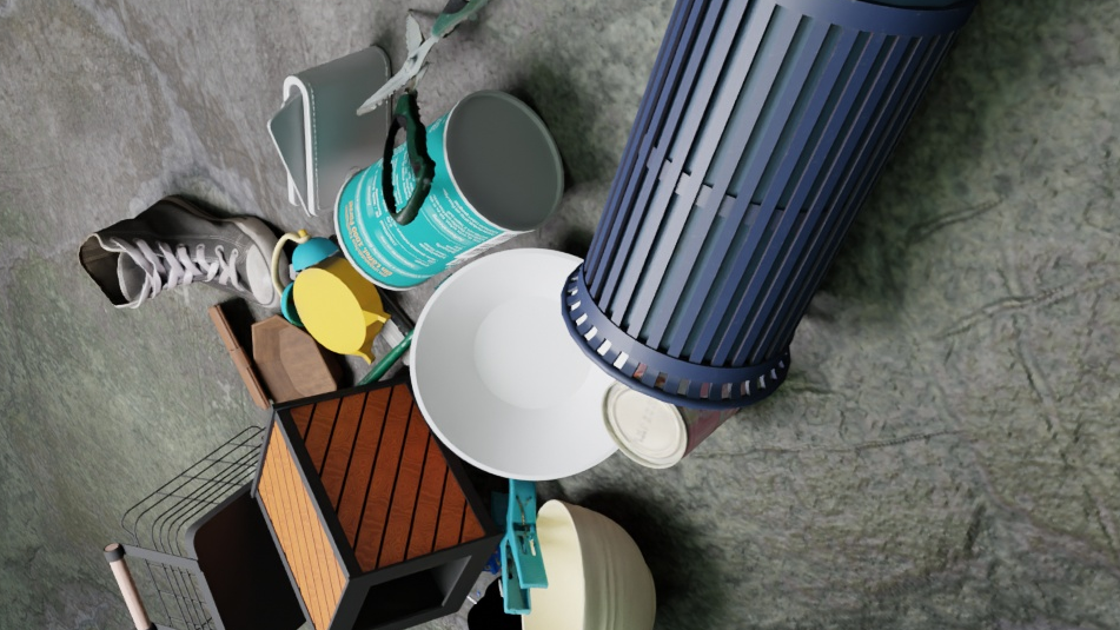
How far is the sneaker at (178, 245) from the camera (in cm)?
106.4
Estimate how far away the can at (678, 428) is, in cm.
71.5
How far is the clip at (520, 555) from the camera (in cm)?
90.3
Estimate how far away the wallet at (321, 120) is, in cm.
82.8
